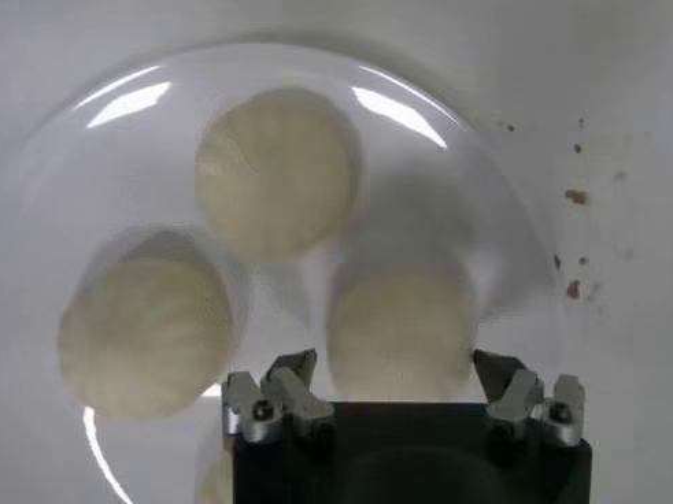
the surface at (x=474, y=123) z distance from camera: 26.0 centimetres
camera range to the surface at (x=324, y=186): 24.6 centimetres
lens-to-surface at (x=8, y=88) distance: 26.0 centimetres
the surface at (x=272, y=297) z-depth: 25.4 centimetres
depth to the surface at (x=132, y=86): 23.8 centimetres
